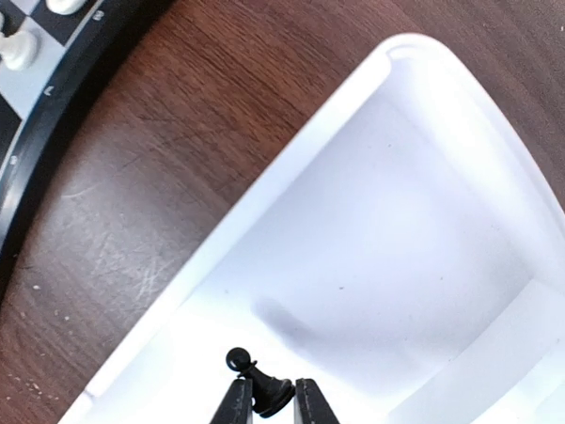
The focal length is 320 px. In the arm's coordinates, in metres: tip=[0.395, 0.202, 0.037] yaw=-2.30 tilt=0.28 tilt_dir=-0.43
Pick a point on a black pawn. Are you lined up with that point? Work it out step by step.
Black pawn: at (274, 394)
Where the gripper would land: (274, 394)
Offset right in the image ~ 0.001 m
Offset up in the image ~ 0.003 m
Image right, in the arm's axes = (cos(yaw), sin(yaw)) = (cos(-2.30), sin(-2.30)) = (-0.666, -0.746)
Image up, in the arm's axes = (-sin(yaw), cos(yaw)) = (0.746, -0.666)
Move = offset right * image right + offset up * image up = 0.001 * (-0.666, -0.746) + 0.003 * (0.746, -0.666) = (0.002, -0.003) m
New position = tip + move = (0.395, 0.202) + (0.002, -0.003) = (0.397, 0.199) m
Distance to move = sqrt(0.002**2 + (-0.003)**2) = 0.004 m
Lined up (within 0.02 m)? 0.004 < 0.02, so yes
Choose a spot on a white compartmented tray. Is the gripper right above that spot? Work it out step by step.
White compartmented tray: at (386, 268)
Where the gripper would land: (274, 394)
Offset right in the image ~ 0.037 m
Offset up in the image ~ 0.036 m
Image right, in the arm's axes = (cos(yaw), sin(yaw)) = (cos(-2.30), sin(-2.30)) = (-0.666, -0.746)
Image up, in the arm's axes = (-sin(yaw), cos(yaw)) = (0.746, -0.666)
Move = offset right * image right + offset up * image up = 0.037 * (-0.666, -0.746) + 0.036 * (0.746, -0.666) = (0.002, -0.052) m
New position = tip + move = (0.395, 0.202) + (0.002, -0.052) = (0.397, 0.150) m
Distance to move = sqrt(0.002**2 + (-0.052)**2) = 0.052 m
Lined up (within 0.02 m)? 0.052 >= 0.02, so no
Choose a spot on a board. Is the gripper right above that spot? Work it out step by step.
Board: at (23, 115)
Where the gripper would land: (274, 394)
Offset right in the image ~ -0.093 m
Offset up in the image ~ 0.097 m
Image right, in the arm's axes = (cos(yaw), sin(yaw)) = (cos(-2.30), sin(-2.30)) = (-0.666, -0.746)
Image up, in the arm's axes = (-sin(yaw), cos(yaw)) = (0.746, -0.666)
Move = offset right * image right + offset up * image up = -0.093 * (-0.666, -0.746) + 0.097 * (0.746, -0.666) = (0.134, 0.005) m
New position = tip + move = (0.395, 0.202) + (0.134, 0.005) = (0.529, 0.207) m
Distance to move = sqrt(0.134**2 + 0.005**2) = 0.134 m
Lined up (within 0.02 m)? 0.134 >= 0.02, so no
